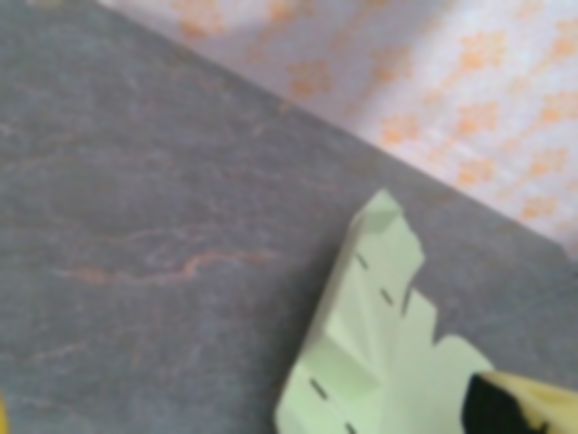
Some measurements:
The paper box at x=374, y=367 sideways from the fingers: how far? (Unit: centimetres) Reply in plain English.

That's 10.3 centimetres to the right.

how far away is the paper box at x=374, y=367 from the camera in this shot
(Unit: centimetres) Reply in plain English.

It's 33.6 centimetres away.

